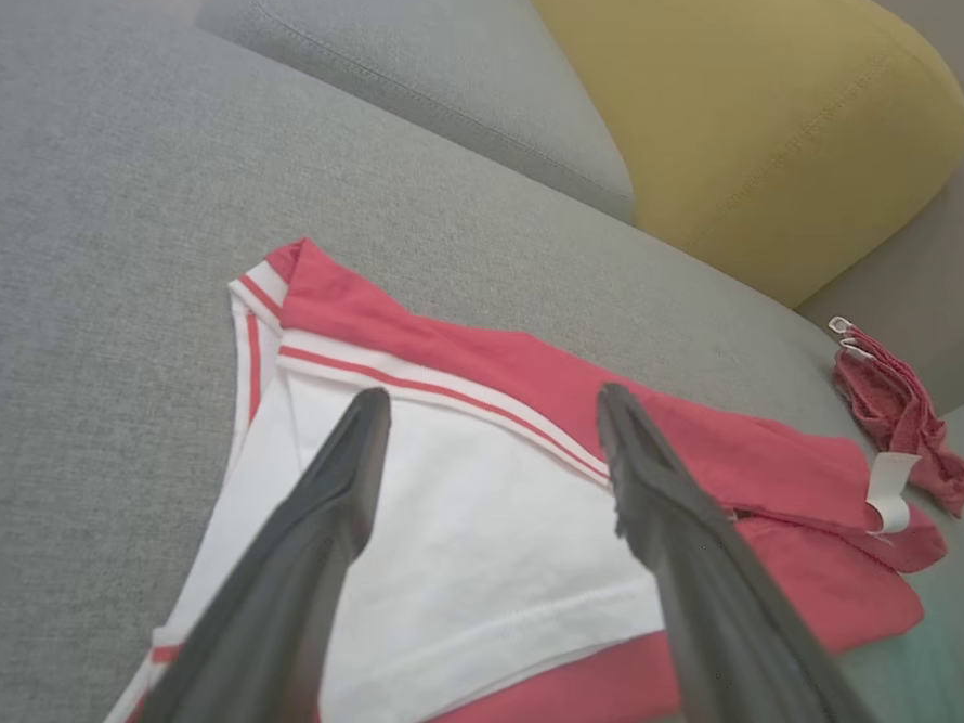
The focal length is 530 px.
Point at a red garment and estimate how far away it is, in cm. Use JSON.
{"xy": [877, 383], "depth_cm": 50.3}
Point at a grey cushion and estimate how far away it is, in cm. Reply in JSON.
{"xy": [401, 20], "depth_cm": 58.1}
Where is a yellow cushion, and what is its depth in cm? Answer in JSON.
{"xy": [781, 103], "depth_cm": 64.4}
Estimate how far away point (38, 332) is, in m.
0.164
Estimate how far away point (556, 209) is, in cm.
44.1
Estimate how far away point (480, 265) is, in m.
0.311
